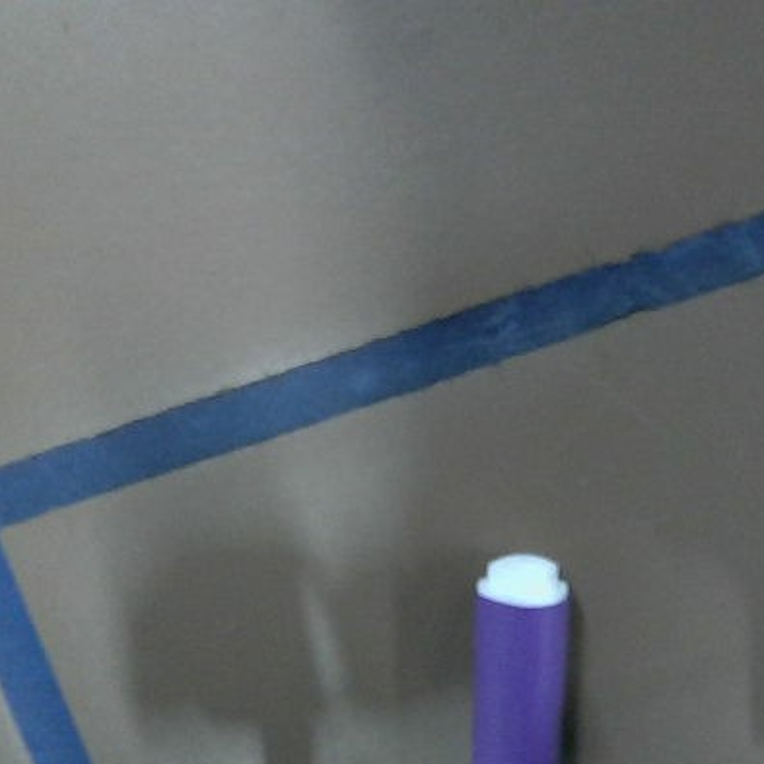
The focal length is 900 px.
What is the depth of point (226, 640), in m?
0.16
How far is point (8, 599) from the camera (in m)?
0.16
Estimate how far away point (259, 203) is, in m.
0.15
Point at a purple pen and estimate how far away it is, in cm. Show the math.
Pixel: (523, 593)
Opposite edges: (472, 742), (558, 745)
Span in pixels = √((558 − 472)² + (745 − 742)²) = 86 px
Physical span ≈ 1.5 cm
Depth = focal length × physical span / span in pixels = 900 × 1.5 / 86 = 15.7 cm
